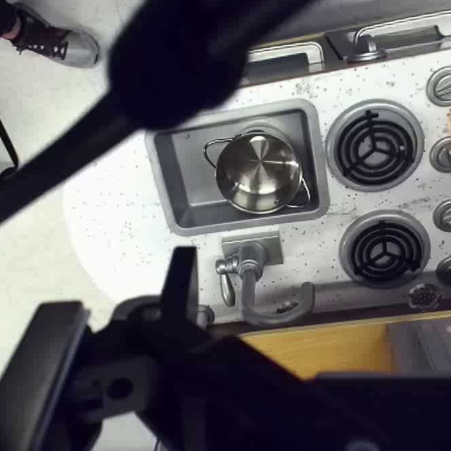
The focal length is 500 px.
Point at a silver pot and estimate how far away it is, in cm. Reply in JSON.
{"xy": [260, 172], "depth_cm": 74.6}
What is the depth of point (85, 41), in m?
1.240
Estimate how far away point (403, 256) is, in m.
0.751
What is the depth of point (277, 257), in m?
0.789
